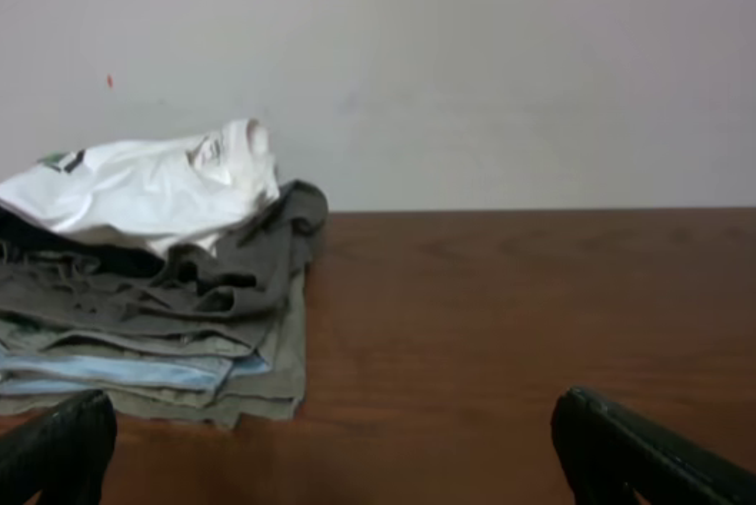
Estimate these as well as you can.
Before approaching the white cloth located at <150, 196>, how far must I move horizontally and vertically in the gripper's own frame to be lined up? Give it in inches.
5.8 to the left, then 2.1 down
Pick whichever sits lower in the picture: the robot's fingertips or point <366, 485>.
point <366, 485>
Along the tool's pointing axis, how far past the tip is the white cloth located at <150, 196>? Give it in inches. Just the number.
11.0
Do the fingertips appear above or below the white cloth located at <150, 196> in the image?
below
